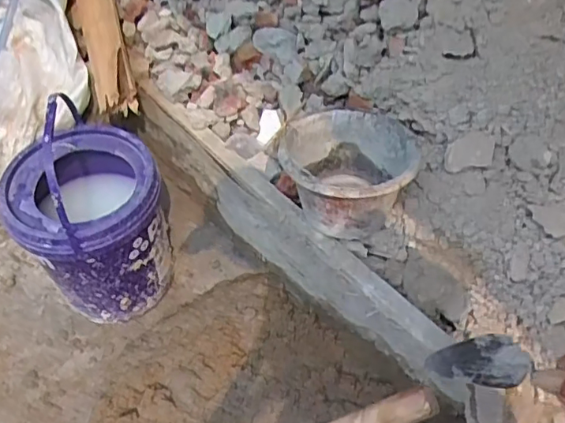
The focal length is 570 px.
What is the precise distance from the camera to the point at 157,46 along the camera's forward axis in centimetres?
135.0

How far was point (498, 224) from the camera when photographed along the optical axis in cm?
112.5

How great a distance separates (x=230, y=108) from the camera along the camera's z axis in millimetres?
1270

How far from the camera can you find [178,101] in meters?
1.279

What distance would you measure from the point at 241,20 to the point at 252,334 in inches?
28.10

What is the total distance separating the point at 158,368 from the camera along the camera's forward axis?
1.155 meters

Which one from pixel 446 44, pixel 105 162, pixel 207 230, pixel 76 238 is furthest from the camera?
pixel 207 230

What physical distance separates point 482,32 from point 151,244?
793 millimetres

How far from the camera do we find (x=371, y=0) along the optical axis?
1180 mm

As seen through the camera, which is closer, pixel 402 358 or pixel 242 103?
pixel 402 358

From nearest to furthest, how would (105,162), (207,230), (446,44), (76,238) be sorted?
(76,238), (446,44), (105,162), (207,230)

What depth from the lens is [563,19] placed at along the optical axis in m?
1.193

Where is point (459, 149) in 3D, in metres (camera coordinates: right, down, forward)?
(0.345, -0.121, 1.104)

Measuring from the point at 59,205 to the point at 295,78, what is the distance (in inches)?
23.50

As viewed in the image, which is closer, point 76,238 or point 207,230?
point 76,238

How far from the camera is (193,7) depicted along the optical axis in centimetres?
134.6

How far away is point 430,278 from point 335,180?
0.267 meters

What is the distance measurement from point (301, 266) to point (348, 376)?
0.809 feet

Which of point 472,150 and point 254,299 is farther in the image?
point 254,299

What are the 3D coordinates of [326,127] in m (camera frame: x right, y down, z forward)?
(0.085, -0.163, 1.103)

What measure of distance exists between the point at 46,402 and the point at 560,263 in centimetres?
108.7

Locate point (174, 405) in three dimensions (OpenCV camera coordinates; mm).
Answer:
(-209, 376, 1102)

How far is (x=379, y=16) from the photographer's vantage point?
1.173 metres
